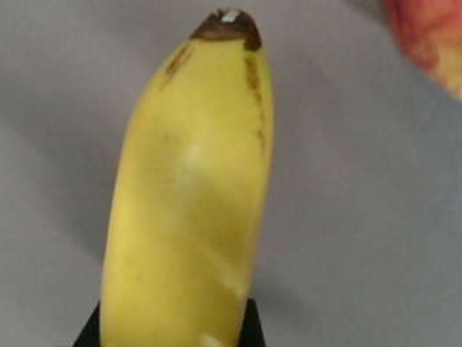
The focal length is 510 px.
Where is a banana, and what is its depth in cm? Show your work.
Pixel: (190, 189)
Edges: (109, 225), (255, 248)
Size in the image = √((255 - 109)² + (248 - 225)²) = 148 px
Physical size ≈ 3.4 cm
Depth = focal length × physical size / size in the image = 510 × 3.4 / 148 = 11.7 cm
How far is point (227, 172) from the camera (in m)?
0.108
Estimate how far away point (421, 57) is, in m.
0.129
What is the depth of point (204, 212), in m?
0.109
